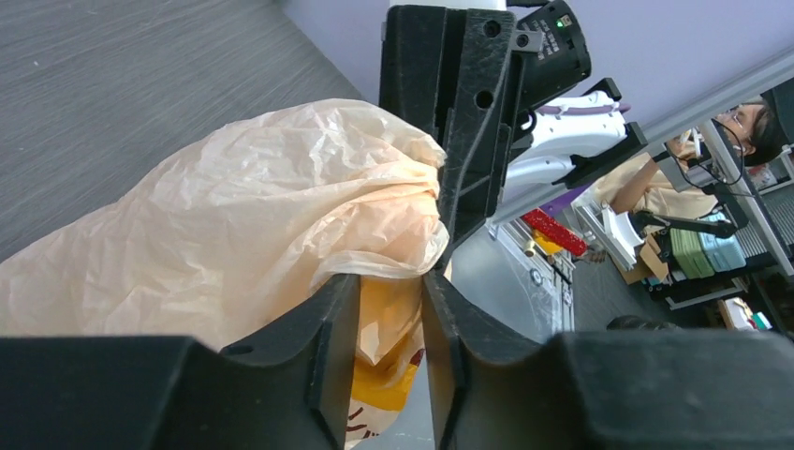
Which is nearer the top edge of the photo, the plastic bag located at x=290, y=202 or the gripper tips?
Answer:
The plastic bag located at x=290, y=202
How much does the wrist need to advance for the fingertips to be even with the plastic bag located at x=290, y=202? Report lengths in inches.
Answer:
Approx. 0.4 inches
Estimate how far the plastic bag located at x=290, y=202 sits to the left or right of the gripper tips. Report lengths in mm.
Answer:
Left by 32 millimeters
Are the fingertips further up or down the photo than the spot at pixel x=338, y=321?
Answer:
Up
